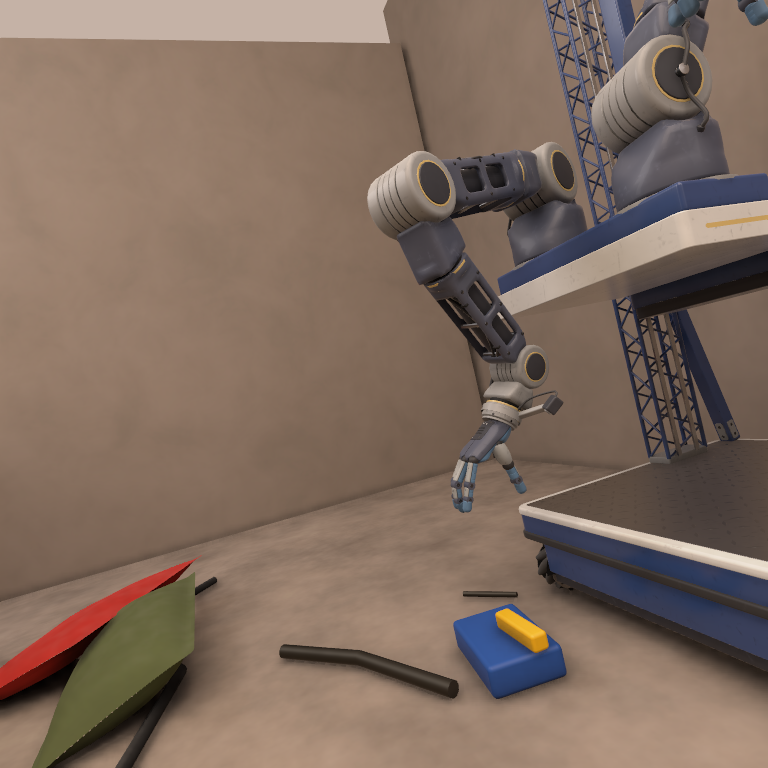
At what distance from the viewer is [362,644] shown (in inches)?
40.34

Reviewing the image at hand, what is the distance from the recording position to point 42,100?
2.247 m

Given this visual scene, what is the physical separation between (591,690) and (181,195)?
95.86 inches

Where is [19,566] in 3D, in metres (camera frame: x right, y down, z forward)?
(-1.451, 0.726, 2.076)

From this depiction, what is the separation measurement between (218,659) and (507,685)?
64.5 centimetres

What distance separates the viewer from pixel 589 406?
2.039 m

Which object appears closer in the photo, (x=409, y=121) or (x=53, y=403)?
(x=53, y=403)

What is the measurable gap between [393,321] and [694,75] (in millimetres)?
2020

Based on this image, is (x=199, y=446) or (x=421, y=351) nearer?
(x=199, y=446)

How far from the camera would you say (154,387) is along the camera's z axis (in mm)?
2289

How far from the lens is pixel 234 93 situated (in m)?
2.513

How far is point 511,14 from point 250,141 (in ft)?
4.165

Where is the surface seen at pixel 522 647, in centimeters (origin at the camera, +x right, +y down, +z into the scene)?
(21.0, 40.0, 79.3)

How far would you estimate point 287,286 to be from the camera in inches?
98.95

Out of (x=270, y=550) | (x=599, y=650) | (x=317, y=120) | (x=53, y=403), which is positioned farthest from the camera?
(x=317, y=120)

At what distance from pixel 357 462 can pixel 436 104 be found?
184.4 centimetres

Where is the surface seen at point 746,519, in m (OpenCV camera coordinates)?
(0.525, 0.196, 0.756)

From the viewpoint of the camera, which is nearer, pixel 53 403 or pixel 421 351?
pixel 53 403

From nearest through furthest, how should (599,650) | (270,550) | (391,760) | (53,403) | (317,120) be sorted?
(391,760), (599,650), (270,550), (53,403), (317,120)

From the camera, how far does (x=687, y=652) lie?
773mm

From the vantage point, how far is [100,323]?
2243 mm

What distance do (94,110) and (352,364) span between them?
1.607 m

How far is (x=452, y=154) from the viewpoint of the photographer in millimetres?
2596
